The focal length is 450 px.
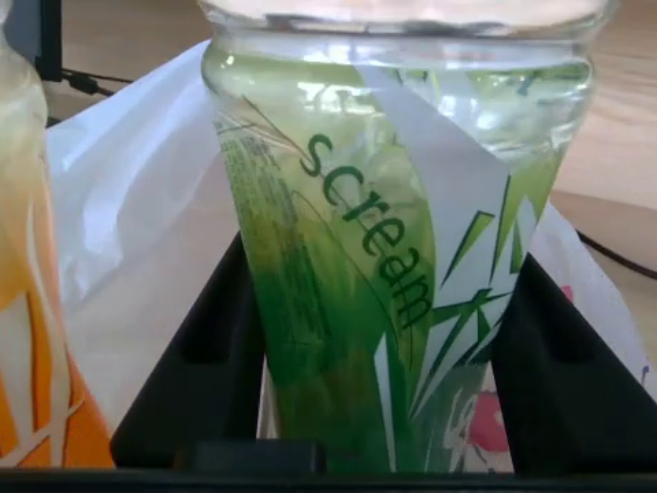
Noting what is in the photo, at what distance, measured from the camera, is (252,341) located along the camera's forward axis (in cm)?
9.0

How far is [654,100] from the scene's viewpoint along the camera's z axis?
0.34m

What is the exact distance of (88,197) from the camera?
0.577ft

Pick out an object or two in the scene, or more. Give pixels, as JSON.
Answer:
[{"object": "green bottle", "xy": [370, 274]}]

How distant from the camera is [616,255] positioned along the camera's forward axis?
326mm

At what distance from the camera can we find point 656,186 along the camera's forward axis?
0.37m

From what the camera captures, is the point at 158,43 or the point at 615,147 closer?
the point at 615,147

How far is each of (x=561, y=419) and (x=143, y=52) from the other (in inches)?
25.37

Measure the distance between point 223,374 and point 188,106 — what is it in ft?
0.48

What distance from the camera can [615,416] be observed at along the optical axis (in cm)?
6.9

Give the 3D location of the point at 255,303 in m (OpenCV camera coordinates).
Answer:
(-0.015, 0.012, 0.094)

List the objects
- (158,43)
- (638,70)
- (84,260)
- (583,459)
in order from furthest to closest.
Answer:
1. (158,43)
2. (638,70)
3. (84,260)
4. (583,459)

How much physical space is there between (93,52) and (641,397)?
2.400ft

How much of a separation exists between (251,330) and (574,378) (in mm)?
60

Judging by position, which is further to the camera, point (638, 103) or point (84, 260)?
point (638, 103)

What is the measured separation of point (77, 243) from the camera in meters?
0.17

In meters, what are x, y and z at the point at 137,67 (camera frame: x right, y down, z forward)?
(-0.253, -0.238, 0.602)

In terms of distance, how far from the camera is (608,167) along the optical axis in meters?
0.39
